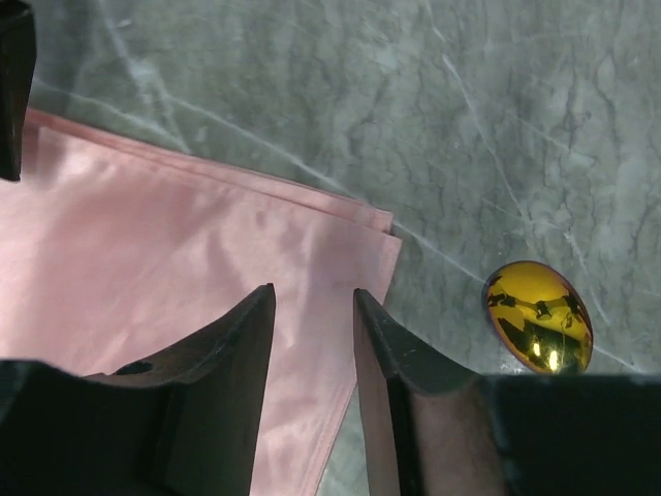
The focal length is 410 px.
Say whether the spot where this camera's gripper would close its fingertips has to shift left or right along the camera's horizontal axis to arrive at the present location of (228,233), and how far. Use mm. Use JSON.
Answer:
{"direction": "left", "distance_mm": 47}

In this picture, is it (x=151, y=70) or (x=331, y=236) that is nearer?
(x=331, y=236)

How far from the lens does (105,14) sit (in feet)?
0.773

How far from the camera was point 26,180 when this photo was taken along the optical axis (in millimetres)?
237

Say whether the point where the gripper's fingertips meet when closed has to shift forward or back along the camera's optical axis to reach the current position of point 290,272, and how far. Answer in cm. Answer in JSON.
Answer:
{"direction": "forward", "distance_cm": 5.7}

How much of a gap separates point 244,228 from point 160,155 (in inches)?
2.60

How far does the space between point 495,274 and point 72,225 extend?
0.765 ft

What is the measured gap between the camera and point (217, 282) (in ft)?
0.702

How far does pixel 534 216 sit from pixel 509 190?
1.7 centimetres

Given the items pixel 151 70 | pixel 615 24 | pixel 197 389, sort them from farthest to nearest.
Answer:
1. pixel 151 70
2. pixel 615 24
3. pixel 197 389

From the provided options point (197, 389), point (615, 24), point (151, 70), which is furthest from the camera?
point (151, 70)

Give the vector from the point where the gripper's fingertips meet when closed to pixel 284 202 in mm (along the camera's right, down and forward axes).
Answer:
(-17, -42, 57)

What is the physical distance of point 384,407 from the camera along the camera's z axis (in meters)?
0.070

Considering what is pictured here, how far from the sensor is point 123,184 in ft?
0.748

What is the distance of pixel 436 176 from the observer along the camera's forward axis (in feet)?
0.661

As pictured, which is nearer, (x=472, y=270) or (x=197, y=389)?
(x=197, y=389)

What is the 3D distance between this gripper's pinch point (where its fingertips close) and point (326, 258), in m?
0.056

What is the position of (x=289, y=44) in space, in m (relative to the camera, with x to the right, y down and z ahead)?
(-0.021, -0.111, 0.217)

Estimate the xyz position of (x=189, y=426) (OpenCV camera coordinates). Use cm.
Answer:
(-2.2, 2.8, 6.4)

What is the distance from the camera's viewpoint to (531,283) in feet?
0.603

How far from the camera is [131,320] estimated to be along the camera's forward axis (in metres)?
0.223

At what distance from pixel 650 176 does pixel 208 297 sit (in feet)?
0.734

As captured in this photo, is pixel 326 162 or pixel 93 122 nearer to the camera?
pixel 326 162

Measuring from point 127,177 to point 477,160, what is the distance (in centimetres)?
19.0

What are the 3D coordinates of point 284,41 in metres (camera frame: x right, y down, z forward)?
(-0.024, -0.113, 0.217)

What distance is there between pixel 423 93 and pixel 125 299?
0.640 ft

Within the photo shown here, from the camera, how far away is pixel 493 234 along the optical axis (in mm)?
196
